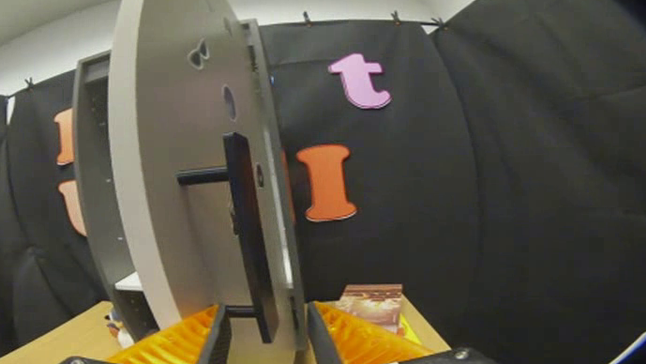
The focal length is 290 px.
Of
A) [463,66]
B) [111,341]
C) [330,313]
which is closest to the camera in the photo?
[330,313]

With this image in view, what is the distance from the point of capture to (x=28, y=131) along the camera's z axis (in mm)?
682

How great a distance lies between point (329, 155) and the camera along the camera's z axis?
1011 millimetres

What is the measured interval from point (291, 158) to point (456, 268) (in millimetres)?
841

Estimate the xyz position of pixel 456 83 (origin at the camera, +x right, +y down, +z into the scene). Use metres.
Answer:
(0.602, -0.486, 1.027)

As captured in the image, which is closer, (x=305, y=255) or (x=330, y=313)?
(x=330, y=313)

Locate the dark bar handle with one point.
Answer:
(247,232)

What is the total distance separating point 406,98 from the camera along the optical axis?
102.3 cm

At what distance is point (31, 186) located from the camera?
2.300 ft

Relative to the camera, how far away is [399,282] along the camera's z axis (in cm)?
102.9

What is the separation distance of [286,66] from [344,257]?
84.6cm

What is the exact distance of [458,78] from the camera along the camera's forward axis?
40.03 inches

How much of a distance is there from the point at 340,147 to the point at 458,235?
0.615m

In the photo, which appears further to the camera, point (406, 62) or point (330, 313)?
point (406, 62)

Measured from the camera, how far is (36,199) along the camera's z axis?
0.718 meters

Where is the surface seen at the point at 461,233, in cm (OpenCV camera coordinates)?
(58.1, 21.2, 102.7)

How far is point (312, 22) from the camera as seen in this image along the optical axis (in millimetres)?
1008

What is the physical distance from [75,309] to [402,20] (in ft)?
7.307
